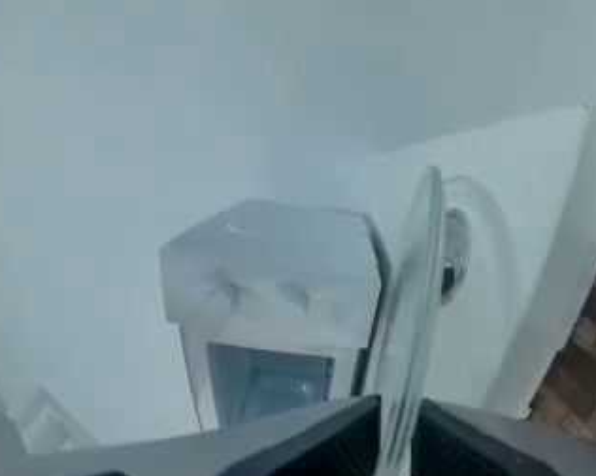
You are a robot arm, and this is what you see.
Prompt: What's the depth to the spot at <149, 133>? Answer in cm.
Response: About 69.6 cm

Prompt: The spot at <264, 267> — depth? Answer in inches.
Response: About 12.1 in

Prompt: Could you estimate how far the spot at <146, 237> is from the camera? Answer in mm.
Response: About 760 mm

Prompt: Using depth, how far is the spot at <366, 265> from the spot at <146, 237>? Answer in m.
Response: About 0.643 m

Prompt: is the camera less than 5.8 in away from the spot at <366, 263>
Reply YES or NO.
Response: NO

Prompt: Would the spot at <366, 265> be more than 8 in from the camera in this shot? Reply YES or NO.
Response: YES

